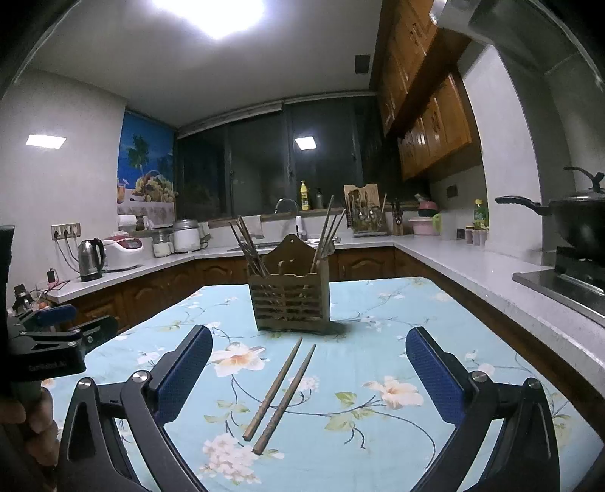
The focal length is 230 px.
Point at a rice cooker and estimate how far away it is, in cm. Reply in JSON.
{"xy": [185, 231], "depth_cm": 185.9}
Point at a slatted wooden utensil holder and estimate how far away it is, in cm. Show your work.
Position in the image: (293, 298)
Edges: (289, 234), (289, 330)
Span in pixels = 330 − 234 = 96 px
True span ≈ 19.1 cm
Depth = focal length × true span / span in pixels = 230 × 19.1 / 96 = 45.8 cm
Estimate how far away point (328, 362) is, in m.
0.323
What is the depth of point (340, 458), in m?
0.153
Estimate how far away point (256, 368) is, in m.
0.317
